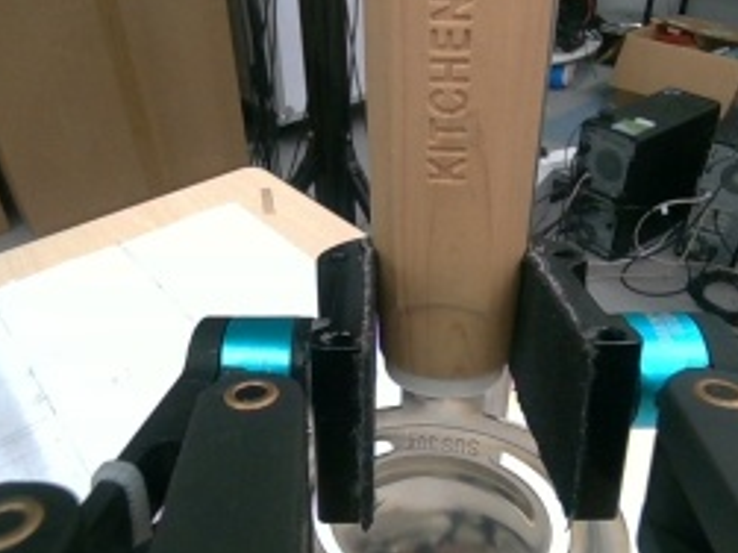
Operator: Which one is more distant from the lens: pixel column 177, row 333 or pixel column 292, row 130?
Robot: Pixel column 292, row 130, by depth.
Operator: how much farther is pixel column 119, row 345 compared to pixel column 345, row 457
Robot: Pixel column 119, row 345 is farther by 45.1 cm.
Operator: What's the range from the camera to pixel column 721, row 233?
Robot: Roughly 157.0 cm from the viewpoint.
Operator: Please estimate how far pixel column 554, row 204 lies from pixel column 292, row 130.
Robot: Estimated: 93.6 cm.
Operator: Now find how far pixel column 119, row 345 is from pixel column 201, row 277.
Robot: About 10.6 cm, straight-line.
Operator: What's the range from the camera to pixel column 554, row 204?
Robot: Looks like 186.5 cm.
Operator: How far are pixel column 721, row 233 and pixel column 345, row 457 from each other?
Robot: The distance is about 173.8 cm.
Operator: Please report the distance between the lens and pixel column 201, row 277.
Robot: 60.5 cm, roughly.
